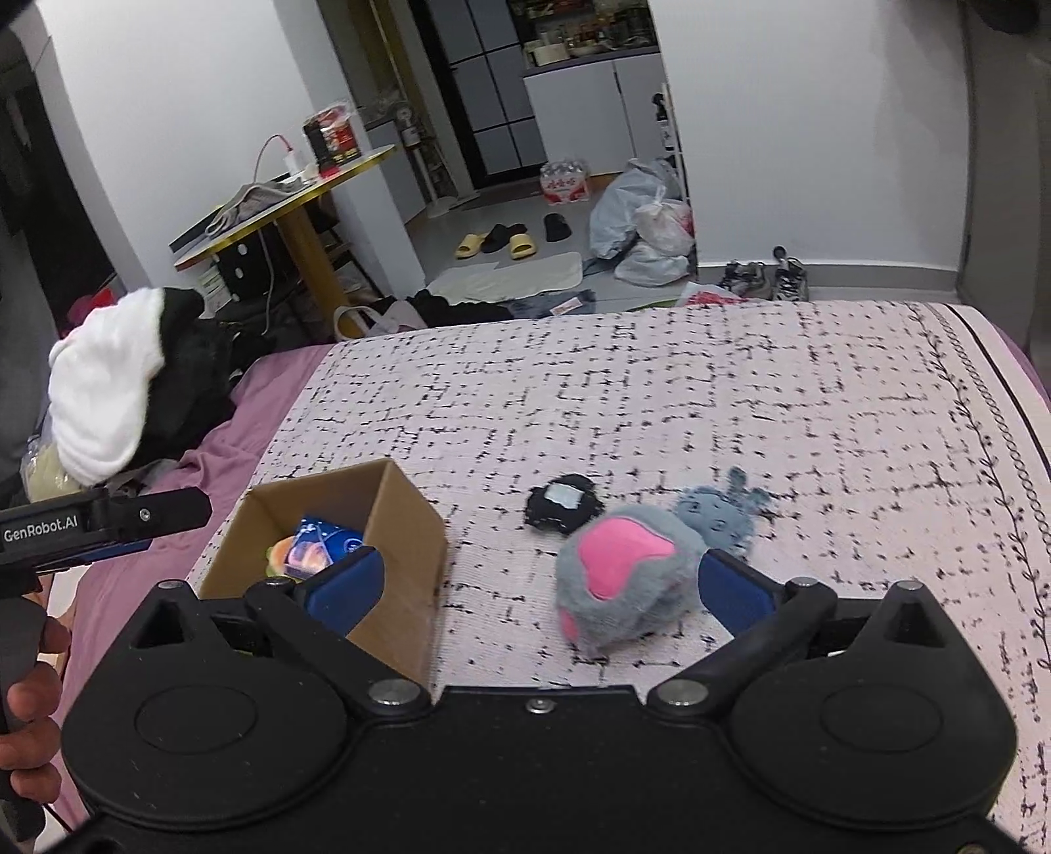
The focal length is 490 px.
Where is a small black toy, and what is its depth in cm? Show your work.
Pixel: (563, 505)
Edges: (525, 522), (595, 492)
Size in the image = sqrt((595 - 525)^2 + (522 - 492)^2) = 76 px
Real size: about 5.8 cm
Distance from the camera = focal length * real size / size in the image = 490 * 5.8 / 76 = 37.4 cm
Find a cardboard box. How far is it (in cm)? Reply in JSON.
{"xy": [345, 491], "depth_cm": 34.6}
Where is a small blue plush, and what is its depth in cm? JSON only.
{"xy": [720, 517], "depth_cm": 31.9}
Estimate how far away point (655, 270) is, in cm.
146.4
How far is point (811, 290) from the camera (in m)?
1.256
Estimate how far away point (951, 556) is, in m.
0.247
